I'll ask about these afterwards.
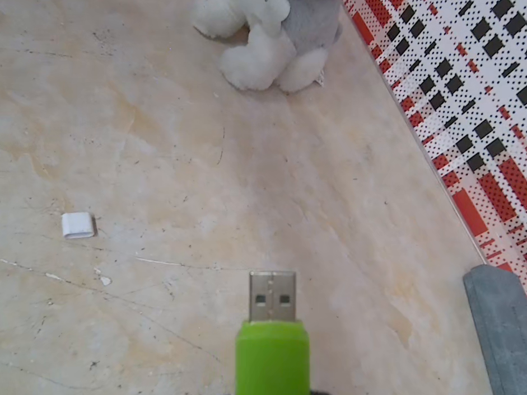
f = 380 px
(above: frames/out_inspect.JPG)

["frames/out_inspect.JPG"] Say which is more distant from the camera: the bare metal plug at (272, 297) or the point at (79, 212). the point at (79, 212)
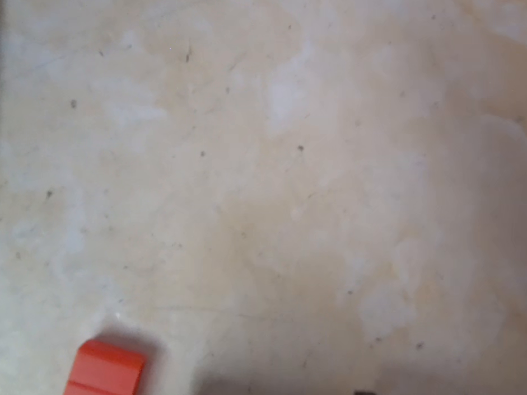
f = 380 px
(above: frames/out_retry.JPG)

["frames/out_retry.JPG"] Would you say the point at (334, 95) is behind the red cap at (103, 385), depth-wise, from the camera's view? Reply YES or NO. YES
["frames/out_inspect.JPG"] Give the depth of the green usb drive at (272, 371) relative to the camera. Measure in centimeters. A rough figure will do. 9 cm
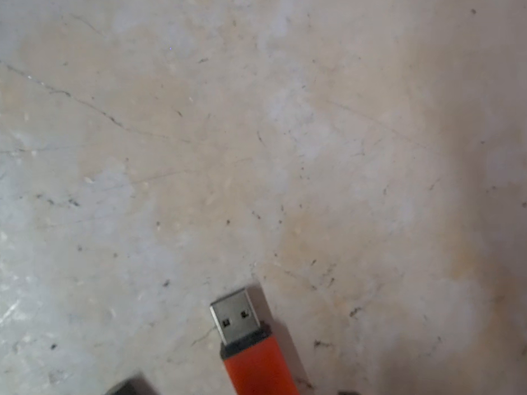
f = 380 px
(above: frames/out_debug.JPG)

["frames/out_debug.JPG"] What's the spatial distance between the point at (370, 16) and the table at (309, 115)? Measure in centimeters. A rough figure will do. 4 cm
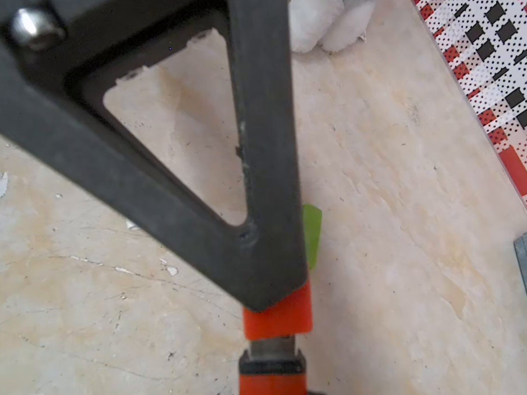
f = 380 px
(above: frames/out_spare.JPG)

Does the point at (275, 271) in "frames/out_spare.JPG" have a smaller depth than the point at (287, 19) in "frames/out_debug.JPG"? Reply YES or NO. YES
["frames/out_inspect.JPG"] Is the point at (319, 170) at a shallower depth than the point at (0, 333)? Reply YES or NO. NO
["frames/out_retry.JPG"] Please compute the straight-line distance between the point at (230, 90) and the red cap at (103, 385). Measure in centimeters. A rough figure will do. 8 cm
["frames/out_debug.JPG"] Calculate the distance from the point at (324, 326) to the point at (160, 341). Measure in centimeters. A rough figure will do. 5 cm
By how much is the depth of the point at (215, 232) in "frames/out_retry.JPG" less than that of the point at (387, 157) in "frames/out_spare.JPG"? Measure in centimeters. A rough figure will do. 31 cm
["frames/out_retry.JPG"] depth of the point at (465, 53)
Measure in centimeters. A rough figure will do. 12 cm
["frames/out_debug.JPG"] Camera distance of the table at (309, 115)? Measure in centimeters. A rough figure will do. 12 cm
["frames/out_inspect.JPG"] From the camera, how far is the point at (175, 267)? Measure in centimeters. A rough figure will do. 30 cm
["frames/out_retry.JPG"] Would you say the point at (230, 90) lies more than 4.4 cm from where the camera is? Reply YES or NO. YES
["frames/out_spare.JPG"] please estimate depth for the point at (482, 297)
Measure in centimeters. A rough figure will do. 39 cm
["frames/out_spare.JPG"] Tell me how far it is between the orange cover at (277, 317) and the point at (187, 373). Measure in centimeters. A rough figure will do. 18 cm
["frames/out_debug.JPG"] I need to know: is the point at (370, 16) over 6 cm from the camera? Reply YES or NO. YES
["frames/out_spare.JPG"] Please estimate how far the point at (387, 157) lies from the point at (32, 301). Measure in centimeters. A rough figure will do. 35 cm
